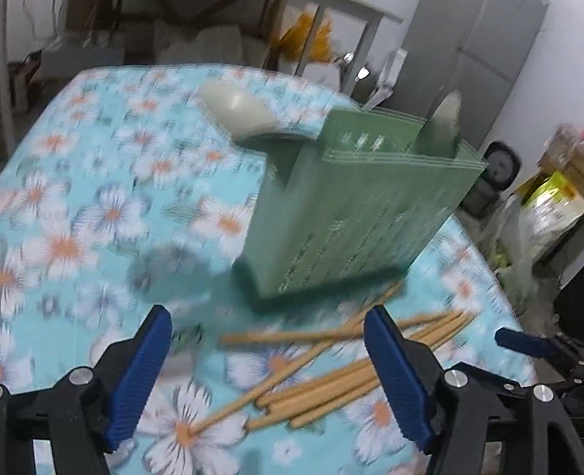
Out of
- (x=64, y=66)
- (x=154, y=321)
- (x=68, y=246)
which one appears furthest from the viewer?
(x=64, y=66)

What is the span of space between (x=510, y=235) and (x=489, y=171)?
0.62m

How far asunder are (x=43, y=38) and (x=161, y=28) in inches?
39.29

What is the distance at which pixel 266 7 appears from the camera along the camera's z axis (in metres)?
1.47

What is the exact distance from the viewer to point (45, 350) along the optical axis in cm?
15.9

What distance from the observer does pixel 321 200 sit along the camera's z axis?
0.582ft

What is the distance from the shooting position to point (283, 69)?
159.2 centimetres

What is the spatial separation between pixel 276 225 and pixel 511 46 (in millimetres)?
2306

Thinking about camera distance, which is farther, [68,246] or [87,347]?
[68,246]

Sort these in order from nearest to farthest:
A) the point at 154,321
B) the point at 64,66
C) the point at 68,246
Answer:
1. the point at 154,321
2. the point at 68,246
3. the point at 64,66

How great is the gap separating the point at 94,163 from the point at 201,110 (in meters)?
0.19

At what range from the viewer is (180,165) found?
1.094 ft

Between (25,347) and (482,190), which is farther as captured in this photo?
(482,190)

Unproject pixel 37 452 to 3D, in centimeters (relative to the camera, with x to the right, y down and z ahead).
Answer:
(-14.1, 12.6, 11.5)

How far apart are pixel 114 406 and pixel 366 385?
0.20 m

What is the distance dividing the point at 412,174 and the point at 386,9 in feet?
7.70

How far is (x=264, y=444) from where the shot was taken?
0.17 m

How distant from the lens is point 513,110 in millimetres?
1847

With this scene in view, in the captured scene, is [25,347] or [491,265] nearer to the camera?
[25,347]

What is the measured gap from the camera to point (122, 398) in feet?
0.23

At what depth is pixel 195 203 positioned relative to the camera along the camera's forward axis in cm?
30.1

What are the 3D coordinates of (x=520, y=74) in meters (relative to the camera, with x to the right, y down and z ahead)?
(1.678, -1.142, 1.731)

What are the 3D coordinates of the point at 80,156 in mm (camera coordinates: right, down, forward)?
(-224, -86, 291)
